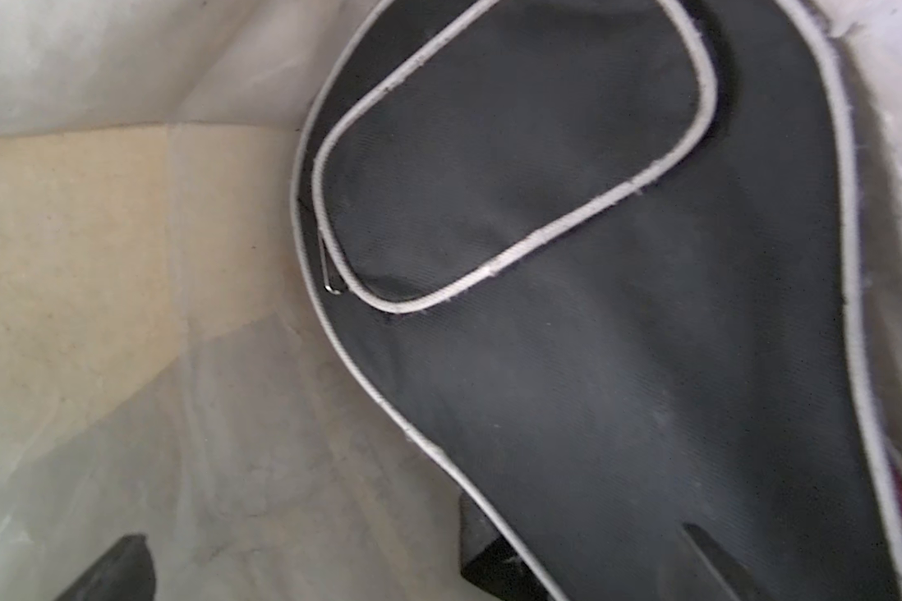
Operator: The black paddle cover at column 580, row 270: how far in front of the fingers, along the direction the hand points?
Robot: 10.9 cm forward.
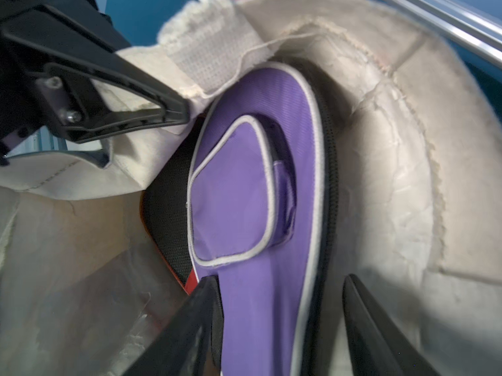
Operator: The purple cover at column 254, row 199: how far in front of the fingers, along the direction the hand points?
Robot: 4.9 cm forward.
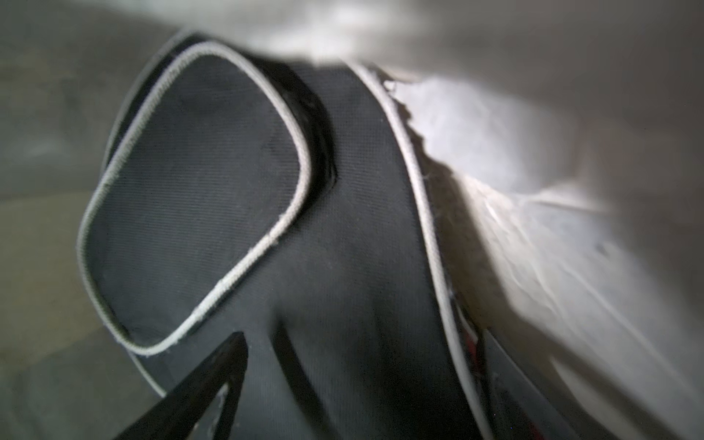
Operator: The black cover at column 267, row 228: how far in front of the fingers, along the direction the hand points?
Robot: 2.4 cm forward.
